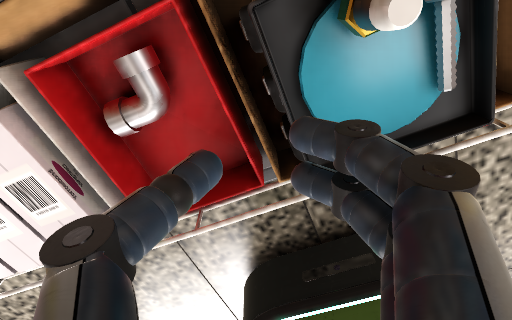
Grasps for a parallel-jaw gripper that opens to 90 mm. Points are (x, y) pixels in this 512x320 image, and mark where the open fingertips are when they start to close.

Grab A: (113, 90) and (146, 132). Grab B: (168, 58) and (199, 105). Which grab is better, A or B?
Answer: A

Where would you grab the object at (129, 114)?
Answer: [[122, 81], [181, 108]]

